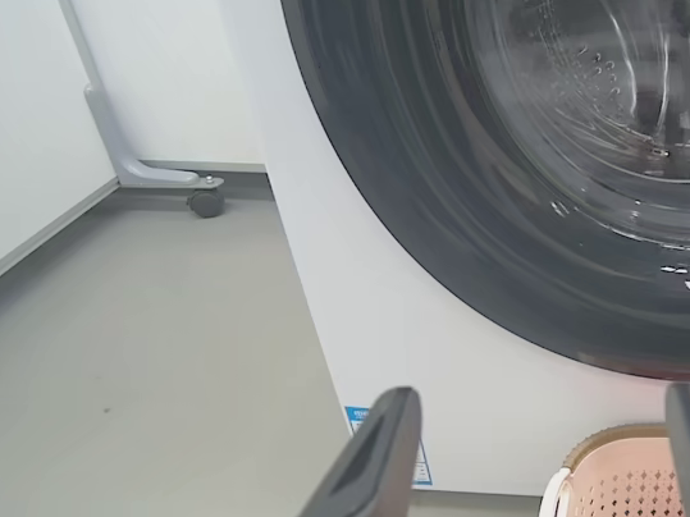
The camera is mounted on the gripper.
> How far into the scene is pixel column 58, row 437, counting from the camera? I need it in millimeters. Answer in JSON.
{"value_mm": 785}
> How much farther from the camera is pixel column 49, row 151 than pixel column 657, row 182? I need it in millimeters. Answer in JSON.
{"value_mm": 779}
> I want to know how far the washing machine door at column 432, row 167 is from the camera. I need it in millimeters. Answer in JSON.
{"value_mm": 377}
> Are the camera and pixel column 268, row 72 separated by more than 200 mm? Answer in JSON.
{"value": true}
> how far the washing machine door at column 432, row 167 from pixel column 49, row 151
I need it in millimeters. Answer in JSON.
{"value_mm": 938}
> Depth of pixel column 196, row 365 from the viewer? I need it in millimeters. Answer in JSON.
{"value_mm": 849}
